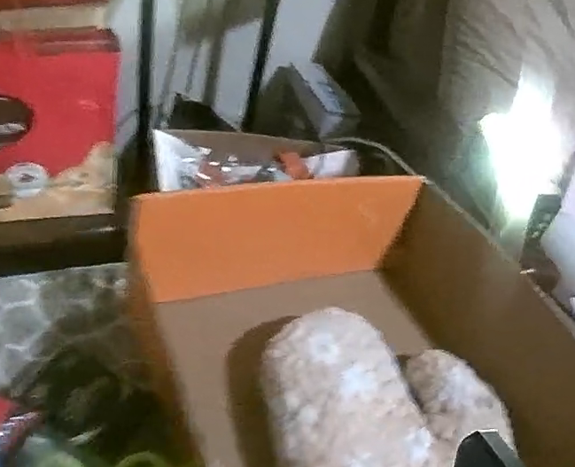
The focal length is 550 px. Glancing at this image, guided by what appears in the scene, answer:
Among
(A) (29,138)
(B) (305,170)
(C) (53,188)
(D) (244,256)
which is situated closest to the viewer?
(D) (244,256)

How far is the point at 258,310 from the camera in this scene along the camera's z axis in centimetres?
40.6

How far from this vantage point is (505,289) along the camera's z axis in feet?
1.26

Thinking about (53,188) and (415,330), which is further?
(53,188)

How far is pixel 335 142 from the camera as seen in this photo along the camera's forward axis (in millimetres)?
922

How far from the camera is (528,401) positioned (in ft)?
1.18

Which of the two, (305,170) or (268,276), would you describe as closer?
(268,276)

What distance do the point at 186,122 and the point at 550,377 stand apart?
32.19 inches

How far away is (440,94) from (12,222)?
731 millimetres

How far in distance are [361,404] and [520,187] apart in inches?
14.80

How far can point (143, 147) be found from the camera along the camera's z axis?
96.0 centimetres

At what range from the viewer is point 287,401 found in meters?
0.31

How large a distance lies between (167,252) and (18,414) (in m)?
0.15

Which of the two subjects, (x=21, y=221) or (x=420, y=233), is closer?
(x=420, y=233)

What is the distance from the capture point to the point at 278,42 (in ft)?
3.76

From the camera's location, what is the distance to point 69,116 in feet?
1.99

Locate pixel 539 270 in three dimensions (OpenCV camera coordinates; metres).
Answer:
(0.296, 0.038, 0.595)

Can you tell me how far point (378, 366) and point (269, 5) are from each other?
793mm

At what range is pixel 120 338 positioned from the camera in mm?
357

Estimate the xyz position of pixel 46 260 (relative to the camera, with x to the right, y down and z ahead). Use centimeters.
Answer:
(-32.1, 3.3, 68.5)

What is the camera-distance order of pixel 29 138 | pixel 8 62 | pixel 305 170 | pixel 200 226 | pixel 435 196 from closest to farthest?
1. pixel 200 226
2. pixel 435 196
3. pixel 8 62
4. pixel 29 138
5. pixel 305 170

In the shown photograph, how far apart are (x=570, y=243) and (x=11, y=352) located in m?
0.83

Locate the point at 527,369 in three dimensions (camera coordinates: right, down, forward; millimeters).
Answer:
(177, 95, 363)
